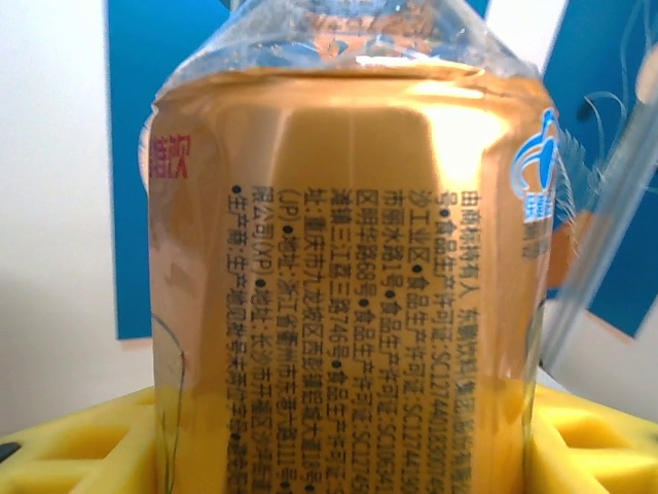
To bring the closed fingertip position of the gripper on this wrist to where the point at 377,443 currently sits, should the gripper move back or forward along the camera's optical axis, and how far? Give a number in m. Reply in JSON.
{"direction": "back", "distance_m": 0.038}

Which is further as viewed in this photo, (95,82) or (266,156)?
(95,82)

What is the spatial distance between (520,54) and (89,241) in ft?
1.903

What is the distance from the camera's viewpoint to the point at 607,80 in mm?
618

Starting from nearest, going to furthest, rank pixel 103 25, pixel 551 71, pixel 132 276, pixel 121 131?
pixel 103 25, pixel 121 131, pixel 132 276, pixel 551 71

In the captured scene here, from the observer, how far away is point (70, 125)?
1.240 feet

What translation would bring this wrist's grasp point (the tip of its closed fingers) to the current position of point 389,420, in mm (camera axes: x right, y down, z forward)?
(7, -11, -38)

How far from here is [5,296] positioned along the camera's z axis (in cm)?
41.9

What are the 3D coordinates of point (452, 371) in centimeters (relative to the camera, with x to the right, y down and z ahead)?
(1.7, 1.7, 5.5)

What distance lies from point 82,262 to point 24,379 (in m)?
0.162

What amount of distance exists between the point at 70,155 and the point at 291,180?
42.3 cm

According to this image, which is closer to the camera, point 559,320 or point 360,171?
point 360,171

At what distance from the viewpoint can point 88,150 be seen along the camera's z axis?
392 millimetres

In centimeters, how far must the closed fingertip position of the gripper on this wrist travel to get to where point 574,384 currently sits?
91.5

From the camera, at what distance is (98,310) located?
1.517 feet

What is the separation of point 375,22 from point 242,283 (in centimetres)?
4.5

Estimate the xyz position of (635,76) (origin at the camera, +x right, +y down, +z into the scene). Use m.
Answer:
(0.487, -0.270, 0.637)

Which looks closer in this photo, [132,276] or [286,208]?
[286,208]

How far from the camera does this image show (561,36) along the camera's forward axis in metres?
0.550

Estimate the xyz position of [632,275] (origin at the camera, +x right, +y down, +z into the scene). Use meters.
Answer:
(0.547, 0.052, 0.722)

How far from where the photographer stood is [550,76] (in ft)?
1.873

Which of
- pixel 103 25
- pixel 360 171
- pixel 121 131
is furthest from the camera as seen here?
pixel 121 131

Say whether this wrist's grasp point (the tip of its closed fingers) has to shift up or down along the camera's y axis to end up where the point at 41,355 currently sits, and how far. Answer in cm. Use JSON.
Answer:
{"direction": "down", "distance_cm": 9.0}

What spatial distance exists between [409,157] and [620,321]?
0.877 metres

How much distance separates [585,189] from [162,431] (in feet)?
2.663

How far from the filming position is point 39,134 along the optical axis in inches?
14.64

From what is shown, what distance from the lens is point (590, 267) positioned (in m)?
0.773
